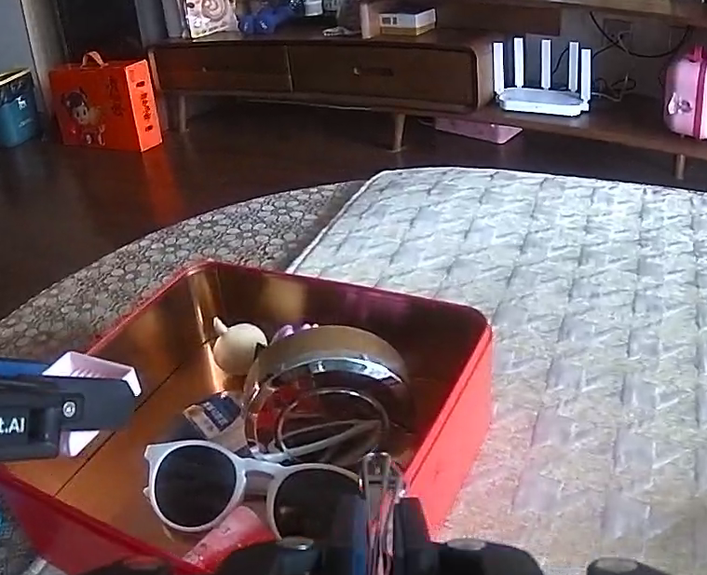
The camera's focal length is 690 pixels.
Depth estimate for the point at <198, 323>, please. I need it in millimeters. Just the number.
412
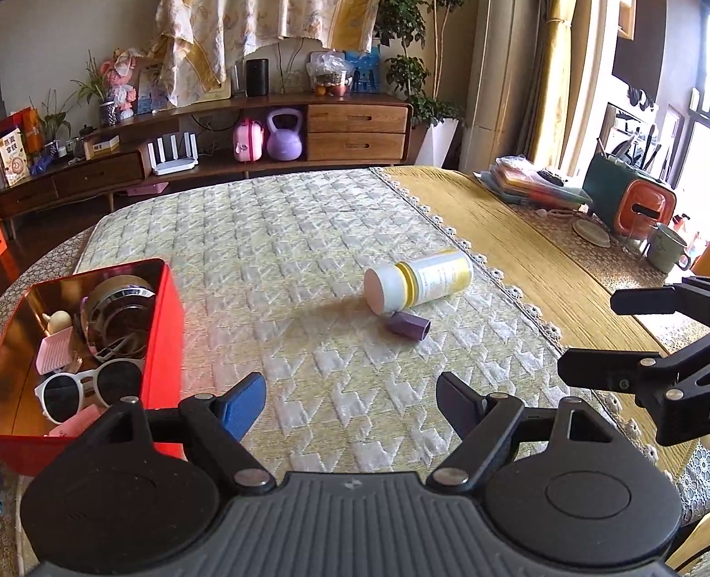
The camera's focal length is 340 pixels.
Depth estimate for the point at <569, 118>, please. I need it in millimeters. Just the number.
1346
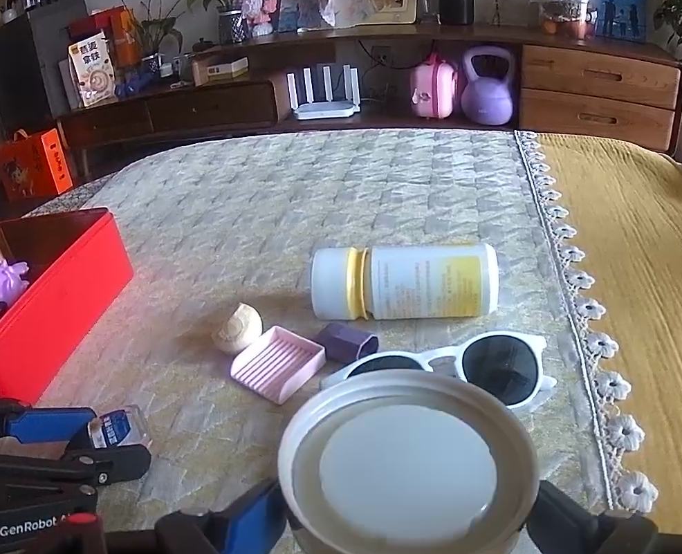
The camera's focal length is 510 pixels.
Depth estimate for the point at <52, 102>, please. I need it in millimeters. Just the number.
2072
